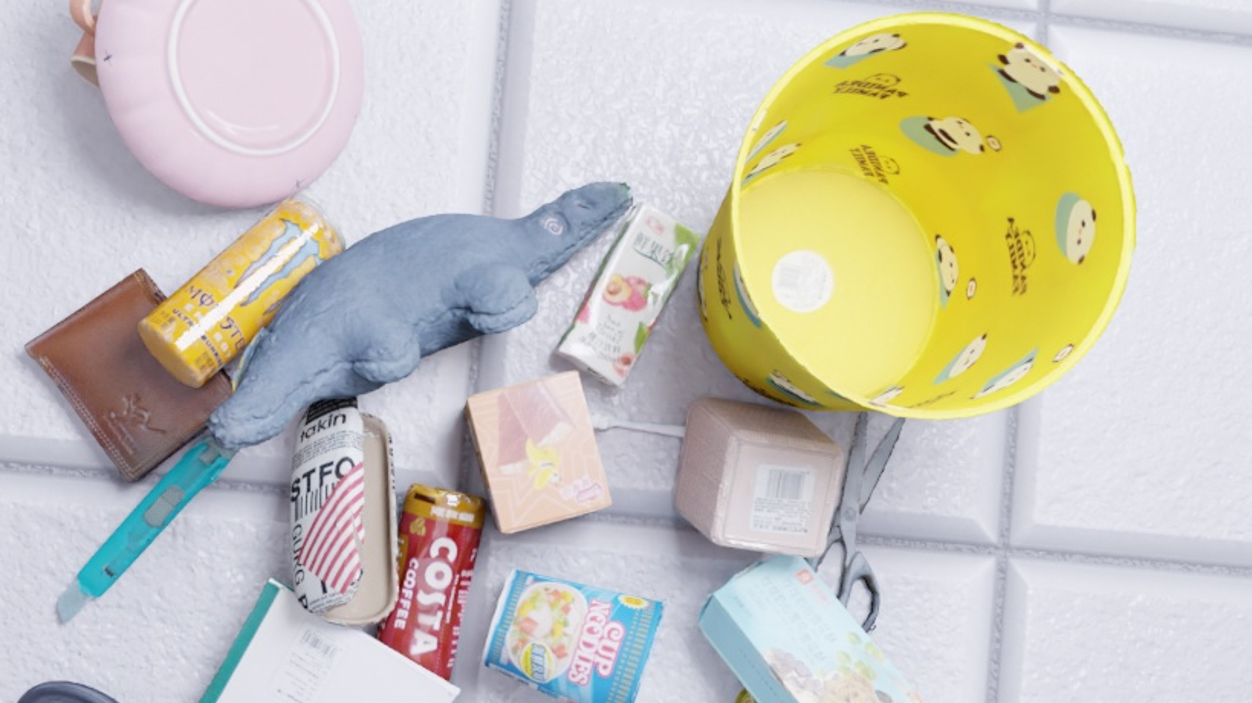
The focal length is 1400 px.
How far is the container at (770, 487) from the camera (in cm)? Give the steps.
Edge pixels: (677, 462), (841, 490)
Actual span across the view ≈ 11.3 cm
Span in pixels = sqrt((841 - 677)^2 + (490 - 462)^2) = 166 px
Depth = focal length * actual span / span in pixels = 1400 * 11.3 / 166 = 95.3 cm
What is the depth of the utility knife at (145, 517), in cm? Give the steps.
Edge pixels: (219, 445), (56, 613)
Actual span across the view ≈ 16.4 cm
Span in pixels = sqrt((219 - 56)^2 + (613 - 445)^2) = 234 px
Depth = focal length * actual span / span in pixels = 1400 * 16.4 / 234 = 98.1 cm
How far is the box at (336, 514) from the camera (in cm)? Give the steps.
Edge pixels: (344, 401), (344, 626)
Actual span across the view ≈ 15.3 cm
Span in pixels = 626 - 401 = 225 px
Depth = focal length * actual span / span in pixels = 1400 * 15.3 / 225 = 95.2 cm
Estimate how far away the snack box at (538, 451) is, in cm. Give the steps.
Edge pixels: (520, 382), (556, 522)
Actual span across the view ≈ 9.9 cm
Span in pixels = sqrt((556 - 520)^2 + (522 - 382)^2) = 145 px
Depth = focal length * actual span / span in pixels = 1400 * 9.9 / 145 = 95.6 cm
